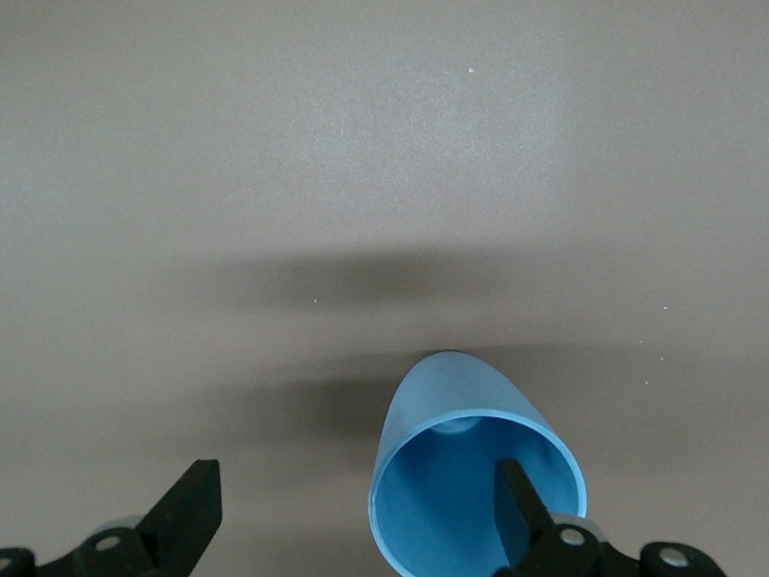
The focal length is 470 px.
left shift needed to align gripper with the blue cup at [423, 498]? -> Nope.
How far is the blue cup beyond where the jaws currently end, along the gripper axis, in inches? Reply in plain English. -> Only counting the approach direction, the blue cup is forward of the fingertip plane by 2.3in.
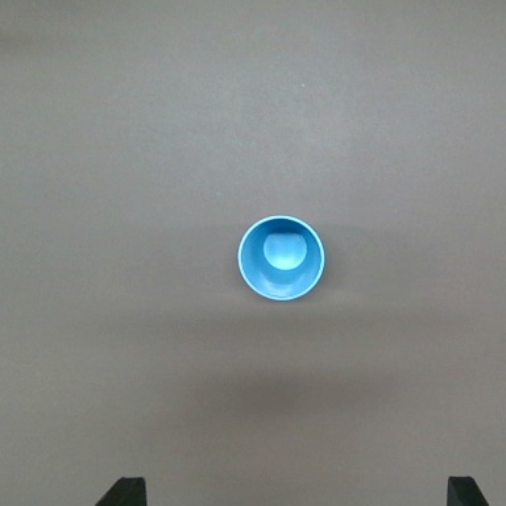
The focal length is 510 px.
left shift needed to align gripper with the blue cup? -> Yep.
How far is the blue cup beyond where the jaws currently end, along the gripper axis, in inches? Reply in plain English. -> Only counting the approach direction, the blue cup is forward of the fingertip plane by 15.9in.
